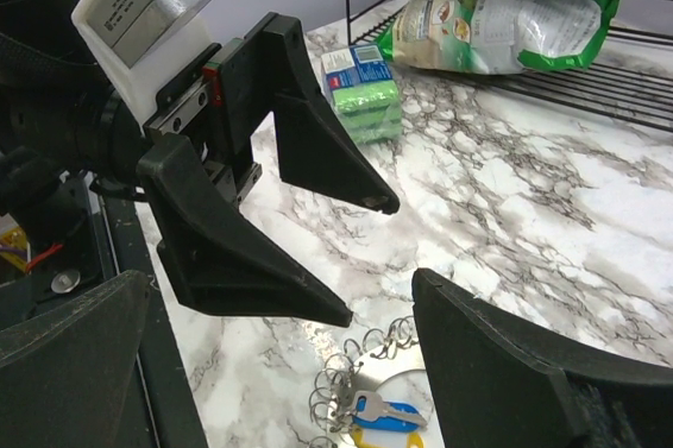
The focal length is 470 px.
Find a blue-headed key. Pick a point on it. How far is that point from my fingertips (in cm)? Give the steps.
Where the fingertips would meet: pixel (276, 280), depth: about 14.9 cm
Blue-headed key: pixel (372, 412), depth: about 33.2 cm
Ahead = object depth - fingertip depth = 33.2 - 14.9 = 18.3 cm
Right of the fingertips: about 6.1 cm
Down from the fingertips: about 11.9 cm
Distance = sqrt(ahead^2 + right^2 + down^2) = sqrt(18.3^2 + 6.1^2 + 11.9^2) = 22.7 cm
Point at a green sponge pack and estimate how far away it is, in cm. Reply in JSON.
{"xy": [359, 86], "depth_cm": 52.4}
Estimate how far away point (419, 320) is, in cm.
13.9
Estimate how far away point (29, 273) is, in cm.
49.2
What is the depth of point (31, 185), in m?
0.444
